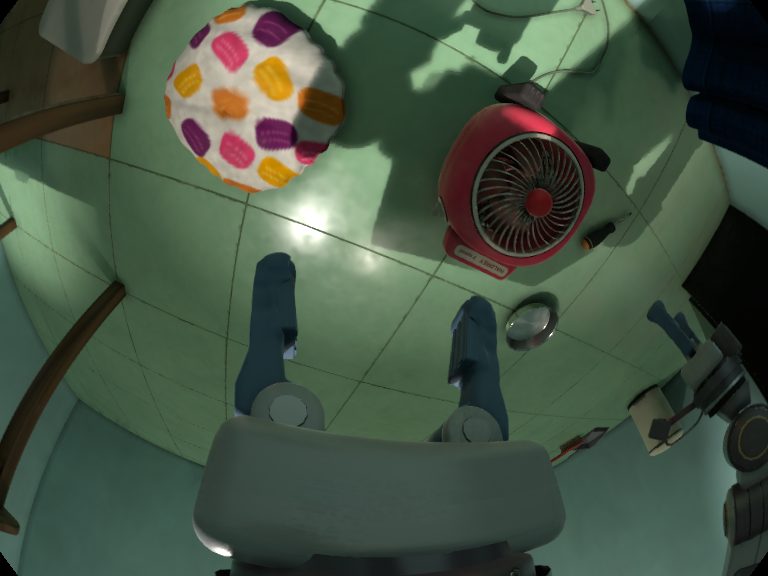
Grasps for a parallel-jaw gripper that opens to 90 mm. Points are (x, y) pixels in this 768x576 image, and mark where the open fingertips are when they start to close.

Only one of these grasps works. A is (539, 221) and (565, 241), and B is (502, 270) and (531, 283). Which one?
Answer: A

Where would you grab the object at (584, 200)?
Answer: [[435, 174], [492, 192]]

